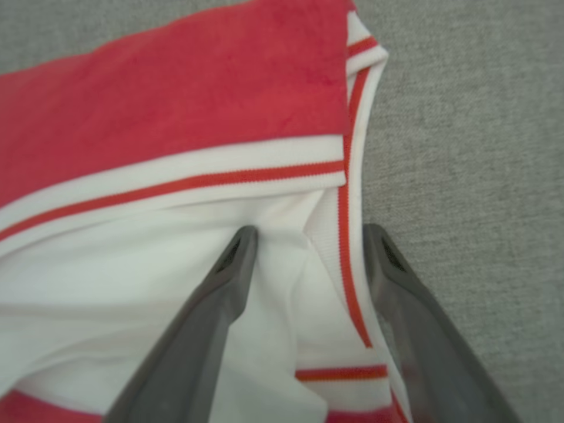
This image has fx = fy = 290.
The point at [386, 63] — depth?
9.5 cm
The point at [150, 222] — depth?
9.9 cm
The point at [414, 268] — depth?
9.0 cm
